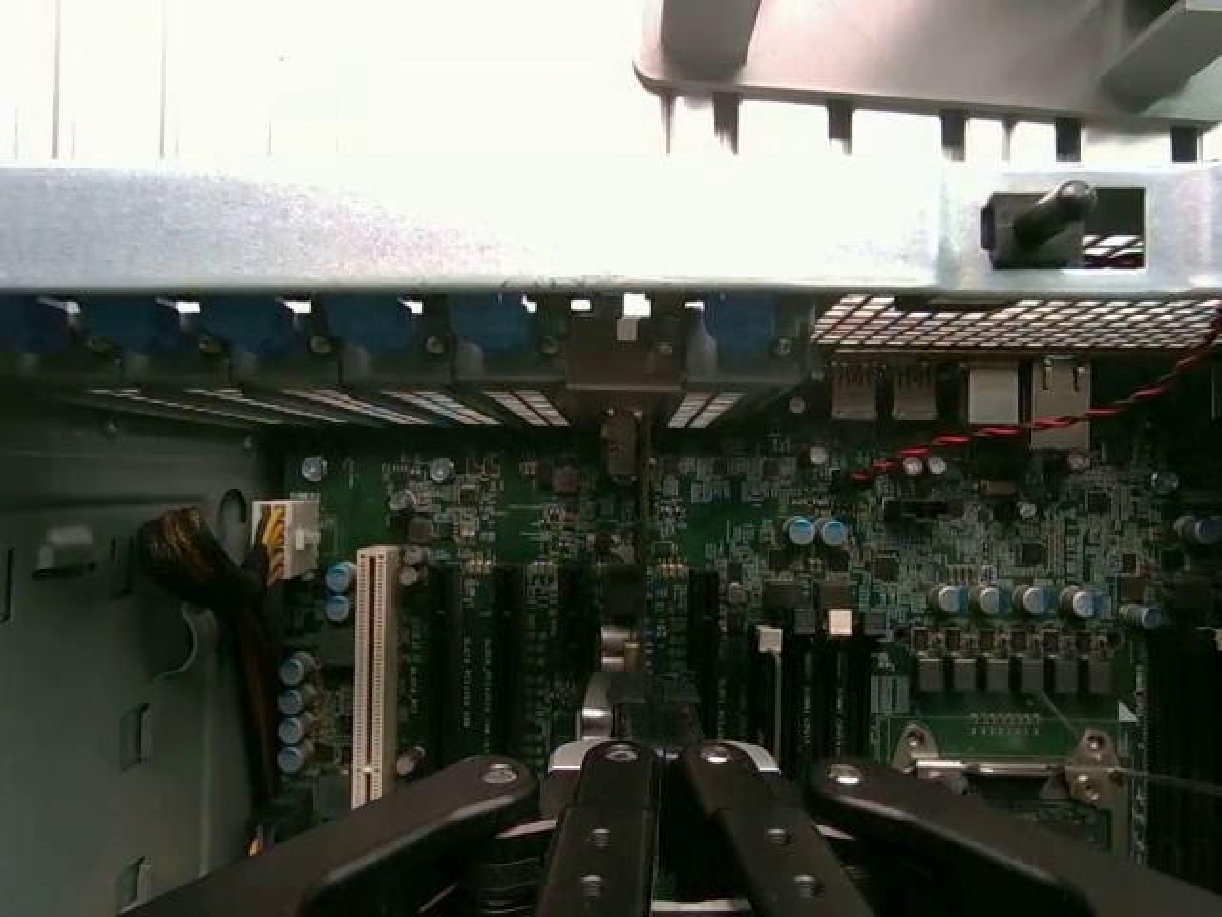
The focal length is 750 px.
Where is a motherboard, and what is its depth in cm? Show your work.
Location: (944, 616)
Opposite edges: (281, 607), (1153, 633)
Apparent size = sqrt((1153 - 281)^2 + (633 - 607)^2) = 872 px
True size ≈ 27.7 cm
Distance from the camera = focal length * true size / apparent size = 750 * 27.7 / 872 = 23.8 cm
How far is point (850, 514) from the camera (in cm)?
23.8
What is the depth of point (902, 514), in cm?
23.2
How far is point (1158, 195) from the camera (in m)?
0.091
